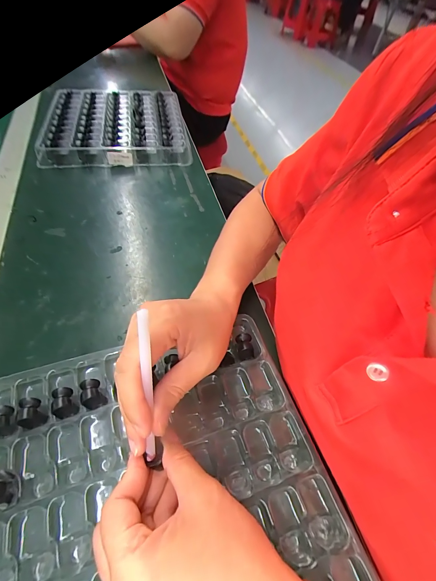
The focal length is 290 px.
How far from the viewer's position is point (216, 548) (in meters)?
0.14

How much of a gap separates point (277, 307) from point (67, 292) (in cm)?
24.2

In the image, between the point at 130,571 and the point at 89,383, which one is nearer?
the point at 130,571

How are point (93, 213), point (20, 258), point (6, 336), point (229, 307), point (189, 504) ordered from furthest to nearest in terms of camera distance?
1. point (93, 213)
2. point (20, 258)
3. point (6, 336)
4. point (229, 307)
5. point (189, 504)

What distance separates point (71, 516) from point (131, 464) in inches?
2.89

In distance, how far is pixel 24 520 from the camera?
0.20 metres

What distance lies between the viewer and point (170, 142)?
0.51 m

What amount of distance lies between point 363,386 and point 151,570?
0.479 ft

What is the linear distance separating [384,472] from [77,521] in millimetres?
210

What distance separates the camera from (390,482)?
0.522 ft

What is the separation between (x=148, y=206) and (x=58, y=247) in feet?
0.47

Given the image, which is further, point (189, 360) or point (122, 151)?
point (122, 151)

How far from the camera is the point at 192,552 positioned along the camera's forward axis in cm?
14.0

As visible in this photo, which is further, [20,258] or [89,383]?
[20,258]

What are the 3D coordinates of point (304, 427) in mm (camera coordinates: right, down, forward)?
(73, 116, 242)

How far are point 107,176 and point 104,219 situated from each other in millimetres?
117

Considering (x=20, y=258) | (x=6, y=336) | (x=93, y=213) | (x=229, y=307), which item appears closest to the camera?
(x=229, y=307)

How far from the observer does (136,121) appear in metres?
0.56

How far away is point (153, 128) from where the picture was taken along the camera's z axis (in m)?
0.54

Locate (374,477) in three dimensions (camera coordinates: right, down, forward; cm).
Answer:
(9.2, 11.0, 16.8)

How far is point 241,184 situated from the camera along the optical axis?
2.561ft

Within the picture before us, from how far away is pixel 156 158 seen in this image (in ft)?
1.70

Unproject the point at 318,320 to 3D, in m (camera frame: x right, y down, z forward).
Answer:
(0.077, 0.023, 0.217)
